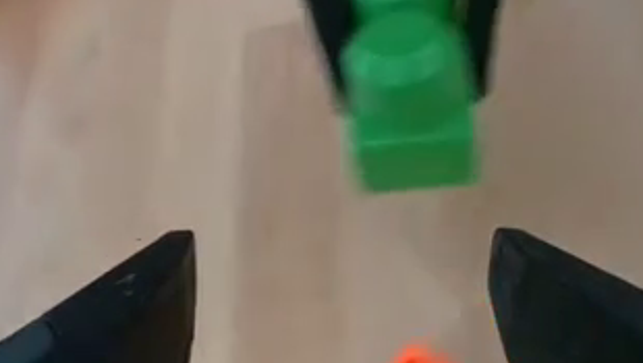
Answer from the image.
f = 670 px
Of the pair pixel 332,164 and pixel 525,268, the one farther out is pixel 332,164.
The range from the camera to pixel 521,3 is 289 millimetres.
How much farther pixel 65,216 is than pixel 332,270 from the camera: 64 millimetres.
Seen from the camera, pixel 525,61 lies at a depth of 276 millimetres.
From the lens, pixel 523,77 is about 274 millimetres away.
The distance separating pixel 525,268 and pixel 332,164 is roughly 196 millimetres.
